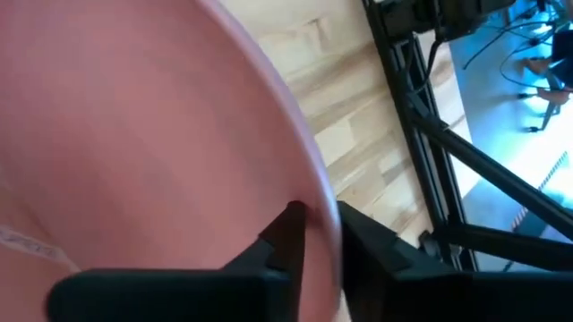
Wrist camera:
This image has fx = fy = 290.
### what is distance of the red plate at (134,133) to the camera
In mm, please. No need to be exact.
About 134 mm

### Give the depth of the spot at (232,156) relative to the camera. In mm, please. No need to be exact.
About 119 mm

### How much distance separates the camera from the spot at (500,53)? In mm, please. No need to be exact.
About 2168 mm

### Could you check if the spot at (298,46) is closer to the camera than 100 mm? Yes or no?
No

